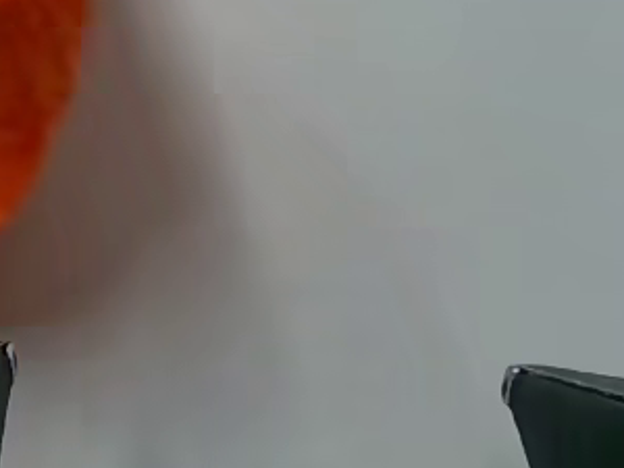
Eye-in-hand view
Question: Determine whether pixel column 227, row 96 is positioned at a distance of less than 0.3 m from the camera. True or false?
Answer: True.

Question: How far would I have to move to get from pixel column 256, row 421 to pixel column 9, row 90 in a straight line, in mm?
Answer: Roughly 79 mm.

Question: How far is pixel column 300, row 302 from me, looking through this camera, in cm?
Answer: Somewhere near 18.1 cm.

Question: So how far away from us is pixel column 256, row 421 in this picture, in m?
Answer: 0.163 m, roughly.

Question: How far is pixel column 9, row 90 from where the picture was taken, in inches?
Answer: Approximately 5.7 in.

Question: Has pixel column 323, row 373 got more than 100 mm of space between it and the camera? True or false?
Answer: True.

